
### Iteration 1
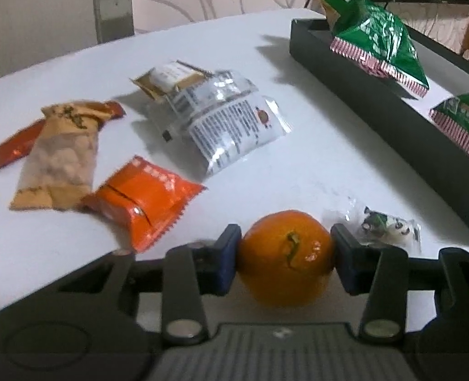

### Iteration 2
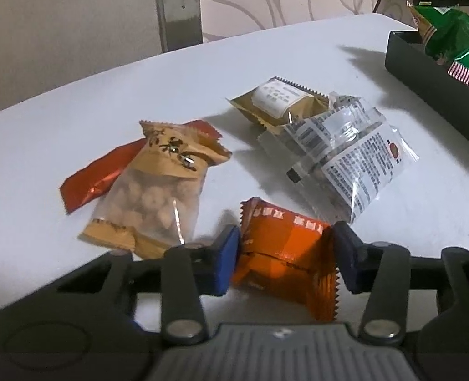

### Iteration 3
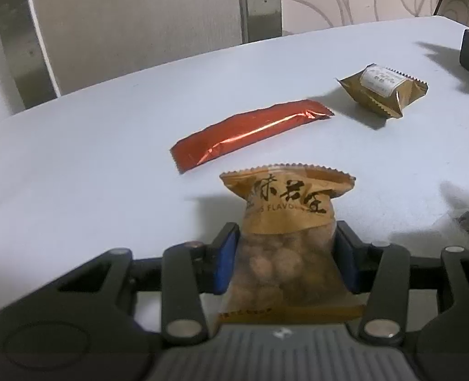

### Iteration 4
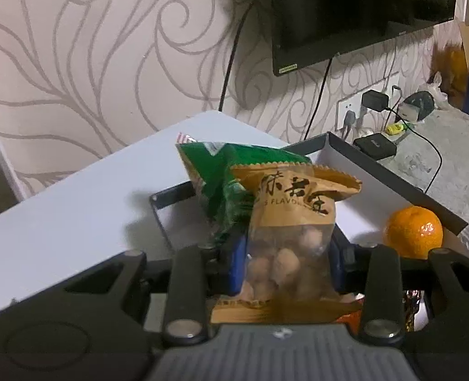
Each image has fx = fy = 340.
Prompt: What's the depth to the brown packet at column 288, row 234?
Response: 12.4 centimetres.

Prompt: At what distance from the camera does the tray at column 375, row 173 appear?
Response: 25.4 centimetres.

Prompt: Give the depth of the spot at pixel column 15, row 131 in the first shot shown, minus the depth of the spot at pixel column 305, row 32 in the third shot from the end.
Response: -13.6 centimetres.

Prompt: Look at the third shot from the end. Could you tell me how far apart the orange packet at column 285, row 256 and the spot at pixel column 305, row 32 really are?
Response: 34.5 centimetres.

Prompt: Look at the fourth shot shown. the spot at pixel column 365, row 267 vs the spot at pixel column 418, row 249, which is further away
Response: The spot at pixel column 418, row 249.

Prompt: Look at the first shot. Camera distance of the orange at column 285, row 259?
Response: 11.9 centimetres.

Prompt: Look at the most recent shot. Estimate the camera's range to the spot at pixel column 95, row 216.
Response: 29.8 centimetres.

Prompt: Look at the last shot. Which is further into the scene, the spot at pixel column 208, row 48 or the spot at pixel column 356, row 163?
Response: The spot at pixel column 208, row 48.

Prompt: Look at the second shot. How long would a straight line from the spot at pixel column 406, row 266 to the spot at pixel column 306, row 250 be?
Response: 5.7 centimetres.

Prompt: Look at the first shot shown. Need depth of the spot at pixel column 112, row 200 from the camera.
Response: 17.3 centimetres.

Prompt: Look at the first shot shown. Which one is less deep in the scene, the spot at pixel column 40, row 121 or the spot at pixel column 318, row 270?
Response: The spot at pixel column 318, row 270.

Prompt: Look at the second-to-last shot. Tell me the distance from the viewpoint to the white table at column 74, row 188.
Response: 21.8 centimetres.

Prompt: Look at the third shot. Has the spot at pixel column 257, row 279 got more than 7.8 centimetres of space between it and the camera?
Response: Yes.

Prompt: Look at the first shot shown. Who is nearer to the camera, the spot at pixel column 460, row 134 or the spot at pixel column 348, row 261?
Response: The spot at pixel column 348, row 261.

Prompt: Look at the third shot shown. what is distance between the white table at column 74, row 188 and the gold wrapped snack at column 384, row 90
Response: 23.3 centimetres.

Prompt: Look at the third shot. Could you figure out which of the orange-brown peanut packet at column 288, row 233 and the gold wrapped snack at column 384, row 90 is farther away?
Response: The gold wrapped snack.

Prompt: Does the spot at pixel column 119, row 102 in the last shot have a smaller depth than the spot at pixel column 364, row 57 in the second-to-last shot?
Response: No.

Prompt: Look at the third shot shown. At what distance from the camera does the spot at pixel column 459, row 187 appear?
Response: 17.6 centimetres.

